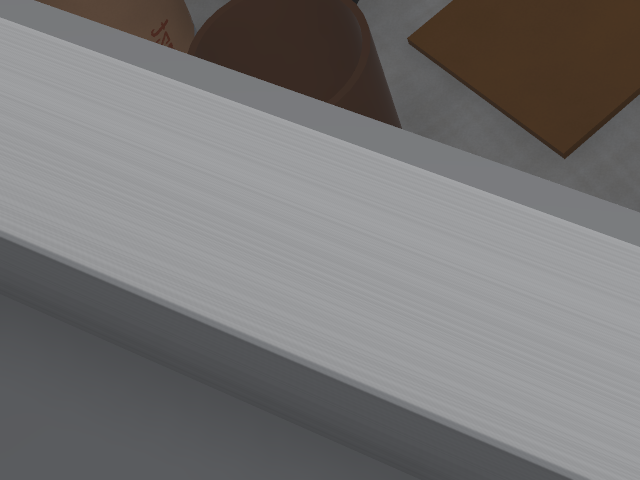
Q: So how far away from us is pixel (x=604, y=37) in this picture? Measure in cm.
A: around 85.0cm
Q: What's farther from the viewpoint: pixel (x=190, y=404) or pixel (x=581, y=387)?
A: pixel (x=190, y=404)
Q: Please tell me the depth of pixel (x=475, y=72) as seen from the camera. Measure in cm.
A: around 85.5cm
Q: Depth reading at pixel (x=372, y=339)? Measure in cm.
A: around 67.2cm
